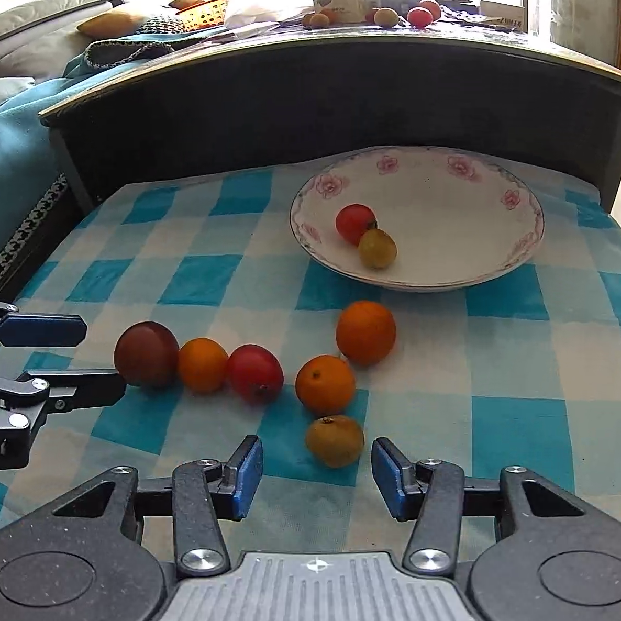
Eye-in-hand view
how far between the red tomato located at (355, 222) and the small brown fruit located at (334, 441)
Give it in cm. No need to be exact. Approximately 16 cm.
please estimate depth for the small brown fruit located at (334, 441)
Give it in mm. The depth is 171 mm.
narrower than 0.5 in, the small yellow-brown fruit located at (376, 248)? No.
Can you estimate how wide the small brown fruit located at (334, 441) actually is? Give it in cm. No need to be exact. Around 3 cm across.
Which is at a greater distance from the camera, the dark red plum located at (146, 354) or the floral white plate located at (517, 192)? The floral white plate lies farther out.
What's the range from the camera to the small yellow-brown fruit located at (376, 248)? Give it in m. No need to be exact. The camera is 0.24 m from the small yellow-brown fruit located at (376, 248).
